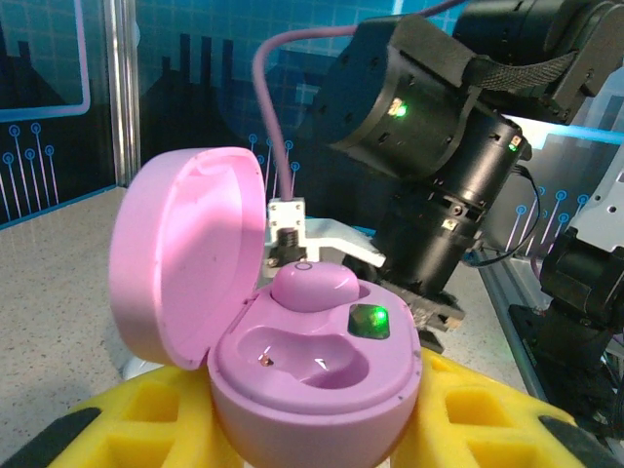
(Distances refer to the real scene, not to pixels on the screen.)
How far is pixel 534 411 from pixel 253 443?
4.6 cm

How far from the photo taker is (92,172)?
0.740 meters

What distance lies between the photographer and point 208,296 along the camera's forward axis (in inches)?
3.13

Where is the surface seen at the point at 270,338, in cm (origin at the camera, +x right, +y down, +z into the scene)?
(-0.8, 2.1, 7.6)

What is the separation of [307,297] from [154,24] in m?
0.801

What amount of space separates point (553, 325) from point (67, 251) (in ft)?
2.002

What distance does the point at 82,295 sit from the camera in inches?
16.79

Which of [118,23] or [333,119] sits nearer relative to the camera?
[333,119]

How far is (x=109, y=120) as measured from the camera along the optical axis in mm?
755

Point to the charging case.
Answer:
[315,383]

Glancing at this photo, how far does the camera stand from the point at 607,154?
0.624m

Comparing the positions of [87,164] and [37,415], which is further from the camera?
[87,164]

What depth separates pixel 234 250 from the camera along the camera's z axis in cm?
9.3

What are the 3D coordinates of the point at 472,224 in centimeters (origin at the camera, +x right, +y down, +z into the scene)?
(9.4, -0.5, 22.2)

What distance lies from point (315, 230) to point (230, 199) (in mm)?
147

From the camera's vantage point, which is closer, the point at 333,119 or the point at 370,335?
the point at 370,335

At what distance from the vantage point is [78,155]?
699 mm

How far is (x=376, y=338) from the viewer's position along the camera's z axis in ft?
0.241

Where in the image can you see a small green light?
(367, 319)
